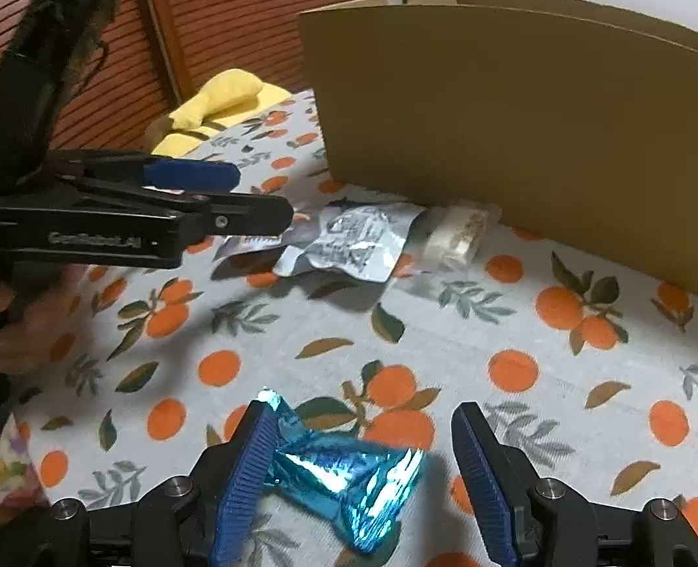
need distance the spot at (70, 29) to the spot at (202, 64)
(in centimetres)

80.5 cm

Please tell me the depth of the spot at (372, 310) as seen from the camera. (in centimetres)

18.7 cm

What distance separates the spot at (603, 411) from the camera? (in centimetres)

12.8 cm

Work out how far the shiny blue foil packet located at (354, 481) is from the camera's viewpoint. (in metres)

0.117 m

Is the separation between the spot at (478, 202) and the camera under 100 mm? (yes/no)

no

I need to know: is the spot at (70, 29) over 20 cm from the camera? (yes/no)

no

